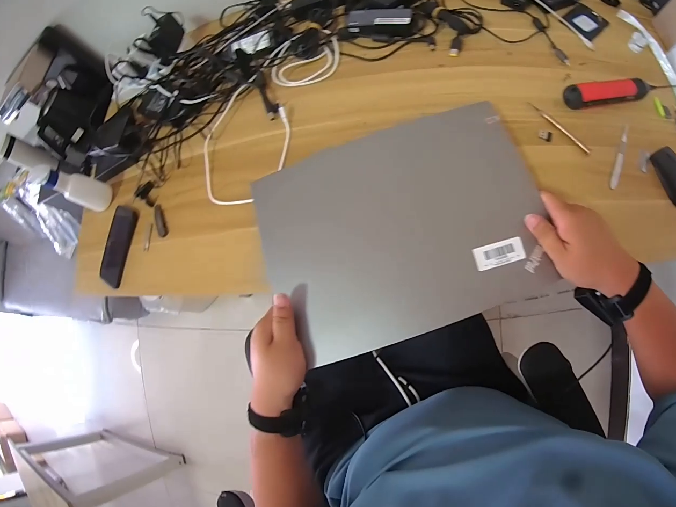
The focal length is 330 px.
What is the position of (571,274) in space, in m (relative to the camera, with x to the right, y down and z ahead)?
(0.239, 0.022, 0.280)

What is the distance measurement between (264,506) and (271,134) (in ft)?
1.693

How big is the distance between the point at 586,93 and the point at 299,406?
21.78 inches

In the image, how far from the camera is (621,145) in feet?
1.058

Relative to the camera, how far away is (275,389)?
1.087ft

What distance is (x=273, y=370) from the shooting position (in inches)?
13.12

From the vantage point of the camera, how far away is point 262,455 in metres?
0.328

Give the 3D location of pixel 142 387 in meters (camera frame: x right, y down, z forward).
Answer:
(-0.962, 0.620, 1.288)

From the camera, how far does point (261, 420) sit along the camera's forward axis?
1.082 feet

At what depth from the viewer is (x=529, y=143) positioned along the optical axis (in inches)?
14.30

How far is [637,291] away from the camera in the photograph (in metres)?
0.239

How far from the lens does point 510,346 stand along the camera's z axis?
94.0 centimetres

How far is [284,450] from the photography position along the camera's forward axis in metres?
0.330

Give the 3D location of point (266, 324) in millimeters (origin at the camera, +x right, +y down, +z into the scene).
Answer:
(-80, 77, 356)
